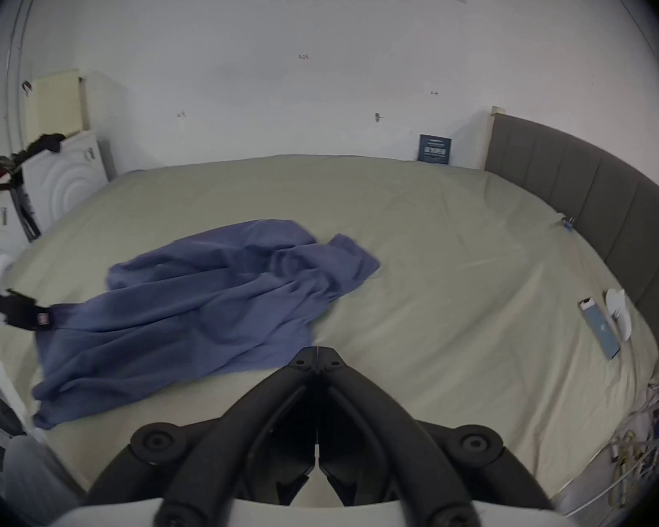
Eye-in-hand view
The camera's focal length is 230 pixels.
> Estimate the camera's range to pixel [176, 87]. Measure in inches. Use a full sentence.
The camera is separated from pixel [176, 87] by 28.3 in.
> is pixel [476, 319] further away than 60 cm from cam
no
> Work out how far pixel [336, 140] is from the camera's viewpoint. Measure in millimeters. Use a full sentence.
The z-distance from the camera to pixel [336, 140] is 946 mm.
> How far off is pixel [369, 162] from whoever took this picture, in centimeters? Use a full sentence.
The camera is separated from pixel [369, 162] by 78.5 cm.
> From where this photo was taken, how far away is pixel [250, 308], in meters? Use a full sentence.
Measured from the camera, pixel [250, 308] is 0.256 m away.
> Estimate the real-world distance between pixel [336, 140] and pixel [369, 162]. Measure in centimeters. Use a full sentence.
Pixel [369, 162] lies at a distance from pixel [336, 140] of about 27.5 cm.
